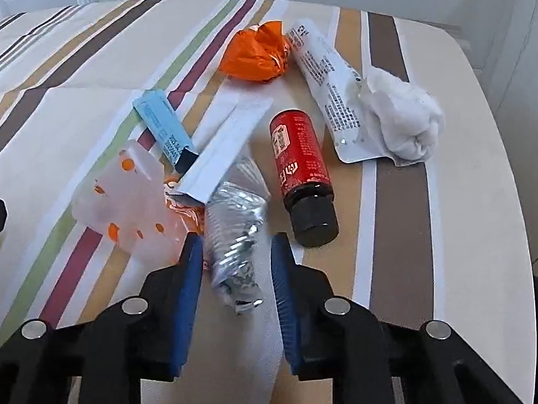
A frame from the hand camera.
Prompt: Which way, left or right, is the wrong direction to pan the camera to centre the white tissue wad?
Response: left

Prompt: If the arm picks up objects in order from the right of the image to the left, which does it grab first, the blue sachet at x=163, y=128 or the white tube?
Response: the white tube

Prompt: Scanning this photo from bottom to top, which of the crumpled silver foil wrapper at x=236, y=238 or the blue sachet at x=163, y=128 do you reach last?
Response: the blue sachet

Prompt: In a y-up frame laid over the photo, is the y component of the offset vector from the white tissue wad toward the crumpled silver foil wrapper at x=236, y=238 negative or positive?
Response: negative

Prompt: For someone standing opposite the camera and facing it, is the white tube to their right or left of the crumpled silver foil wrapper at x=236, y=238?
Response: left

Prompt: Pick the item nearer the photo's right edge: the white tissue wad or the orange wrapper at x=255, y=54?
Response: the white tissue wad

